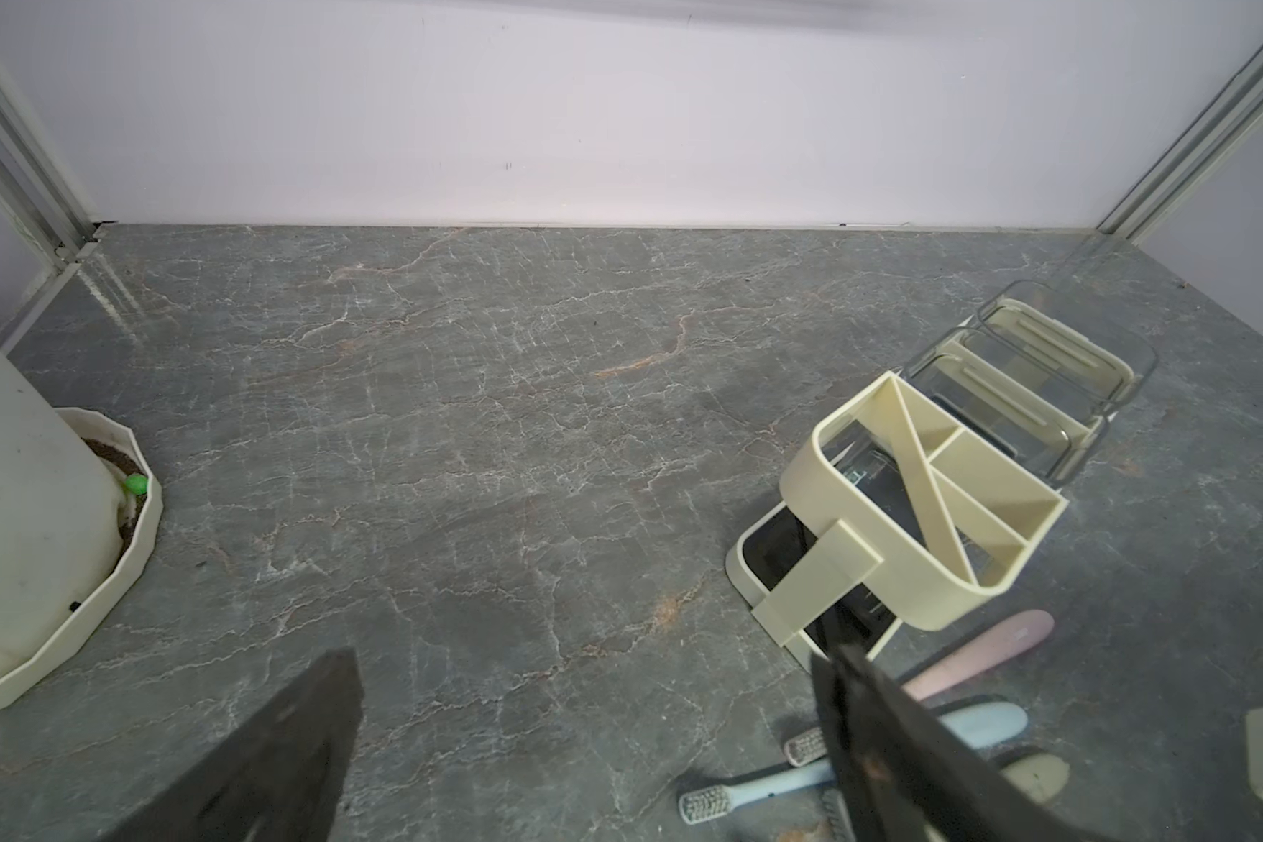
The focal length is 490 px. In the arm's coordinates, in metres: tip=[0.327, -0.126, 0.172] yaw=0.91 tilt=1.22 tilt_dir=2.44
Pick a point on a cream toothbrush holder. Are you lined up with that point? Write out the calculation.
Cream toothbrush holder: at (847, 494)
Where the gripper would land if lowered vertically: (539, 793)
Error right in the picture ≈ 0.112 m
Error up in the picture ≈ 0.079 m
Picture right, in the arm's axes = (cos(yaw), sin(yaw)) = (cos(0.91), sin(0.91)) = (0.614, 0.790)
Picture up, in the arm's axes = (-sin(yaw), cos(yaw)) = (-0.790, 0.614)
Move = error right · picture right + error up · picture up = 0.112 · (0.614, 0.790) + 0.079 · (-0.790, 0.614) = (0.006, 0.137) m
New position = tip + move = (0.327, -0.126) + (0.006, 0.137) = (0.333, 0.011) m
Distance to move = √(0.006² + 0.137²) = 0.137 m
Lined up (within 0.02 m)? 0.137 ≥ 0.02, so no
